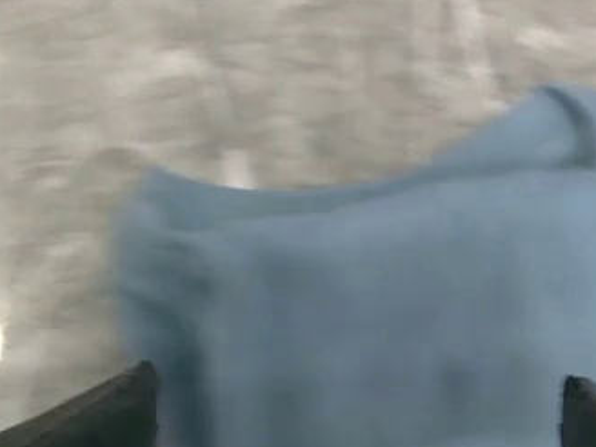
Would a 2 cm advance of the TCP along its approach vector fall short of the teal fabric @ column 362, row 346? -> yes
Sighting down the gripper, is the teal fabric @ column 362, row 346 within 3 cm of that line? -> no
